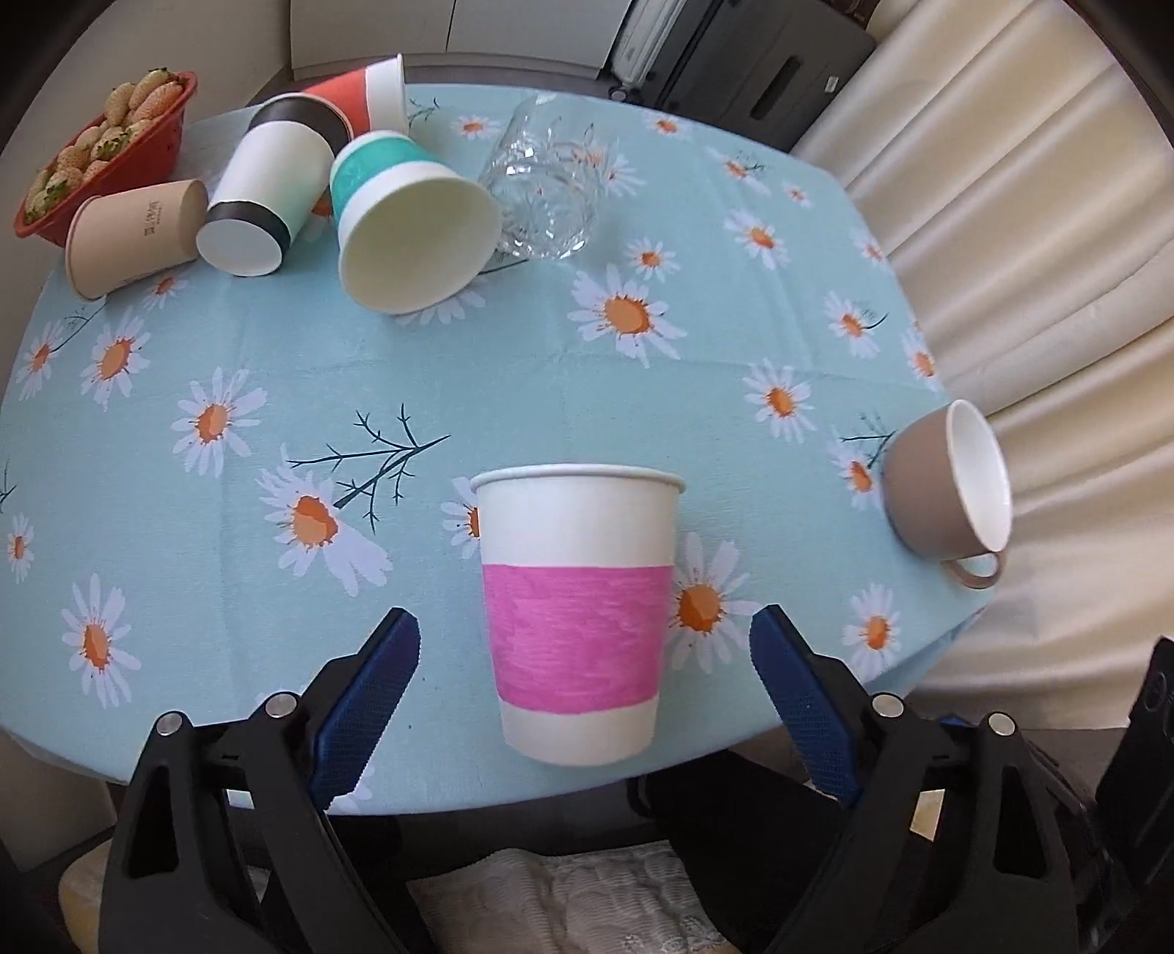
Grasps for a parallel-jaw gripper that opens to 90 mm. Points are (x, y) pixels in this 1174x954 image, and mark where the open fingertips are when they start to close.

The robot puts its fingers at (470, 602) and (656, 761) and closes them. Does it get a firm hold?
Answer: No

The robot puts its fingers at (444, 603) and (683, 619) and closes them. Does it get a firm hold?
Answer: Yes

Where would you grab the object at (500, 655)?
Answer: [[454, 623], [679, 624]]

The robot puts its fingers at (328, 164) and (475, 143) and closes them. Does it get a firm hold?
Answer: No

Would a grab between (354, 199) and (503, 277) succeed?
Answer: No

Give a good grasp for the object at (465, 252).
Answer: [[297, 222], [464, 172]]

